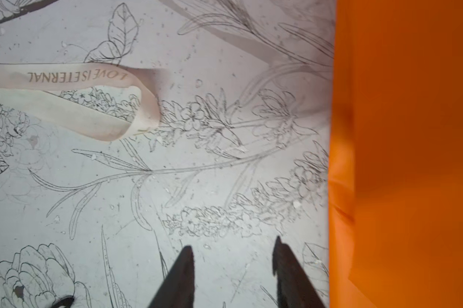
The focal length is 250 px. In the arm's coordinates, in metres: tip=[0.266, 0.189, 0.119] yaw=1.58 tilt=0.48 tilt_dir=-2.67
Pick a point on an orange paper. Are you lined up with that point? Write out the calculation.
Orange paper: pixel (462, 161)
Spot straight below the gripper: (262, 178)
Error right in the picture ≈ 0.121 m
Error up in the picture ≈ 0.023 m
Picture right, in the arm's axes = (cos(yaw), sin(yaw)) = (cos(1.58), sin(1.58)) = (-0.009, 1.000)
Picture up, in the arm's axes = (-sin(yaw), cos(yaw)) = (-1.000, -0.009)
Move = error right × picture right + error up × picture up = 0.121 × (-0.009, 1.000) + 0.023 × (-1.000, -0.009) = (-0.024, 0.121) m
Goal = tip + move = (0.266, 0.189) + (-0.024, 0.121) = (0.242, 0.310) m
Length of the move = √((-0.024)² + 0.121²) = 0.123 m
Lined up (within 0.02 m)? 0.123 ≥ 0.02, so no
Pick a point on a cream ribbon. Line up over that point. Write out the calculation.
Cream ribbon: pixel (20, 86)
Spot straight below the gripper: (262, 178)
Error right in the picture ≈ -0.232 m
Error up in the picture ≈ 0.074 m
Picture right, in the arm's axes = (cos(yaw), sin(yaw)) = (cos(1.58), sin(1.58)) = (-0.009, 1.000)
Picture up, in the arm's axes = (-sin(yaw), cos(yaw)) = (-1.000, -0.009)
Move = error right × picture right + error up × picture up = -0.232 × (-0.009, 1.000) + 0.074 × (-1.000, -0.009) = (-0.072, -0.233) m
Goal = tip + move = (0.266, 0.189) + (-0.072, -0.233) = (0.194, -0.044) m
Length of the move = √((-0.072)² + (-0.233)²) = 0.244 m
Lined up before moving (within 0.02 m)? 0.244 ≥ 0.02, so no
